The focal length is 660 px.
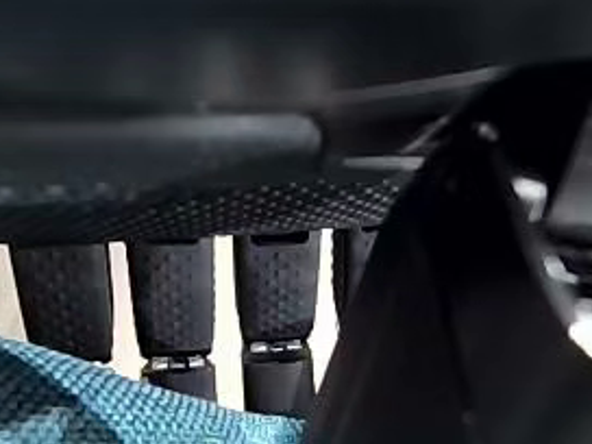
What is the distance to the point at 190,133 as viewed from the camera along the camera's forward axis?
6.2 cm

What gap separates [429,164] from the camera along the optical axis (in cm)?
6.1

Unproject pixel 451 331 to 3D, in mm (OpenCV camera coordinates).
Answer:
(12, 9, 51)

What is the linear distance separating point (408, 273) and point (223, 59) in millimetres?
23

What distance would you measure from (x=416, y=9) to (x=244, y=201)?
0.04 meters

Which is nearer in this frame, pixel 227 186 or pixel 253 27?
pixel 253 27

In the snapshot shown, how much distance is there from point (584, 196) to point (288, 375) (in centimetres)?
9.1

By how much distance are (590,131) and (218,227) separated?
0.05m

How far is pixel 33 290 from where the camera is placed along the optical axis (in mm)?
115

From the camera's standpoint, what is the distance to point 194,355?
0.13m

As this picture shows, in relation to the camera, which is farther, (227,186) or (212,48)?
(227,186)

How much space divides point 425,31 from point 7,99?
0.113 ft

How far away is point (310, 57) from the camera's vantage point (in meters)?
0.06

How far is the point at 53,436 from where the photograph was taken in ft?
0.24

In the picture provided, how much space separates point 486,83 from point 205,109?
2.4 centimetres

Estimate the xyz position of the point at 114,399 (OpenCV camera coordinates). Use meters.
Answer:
(-0.023, 0.022, 0.080)

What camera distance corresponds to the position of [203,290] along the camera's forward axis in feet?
0.42

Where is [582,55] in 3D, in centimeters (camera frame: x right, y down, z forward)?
(2.2, -1.3, 5.6)

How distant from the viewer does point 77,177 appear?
0.219 feet

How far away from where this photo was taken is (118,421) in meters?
0.08
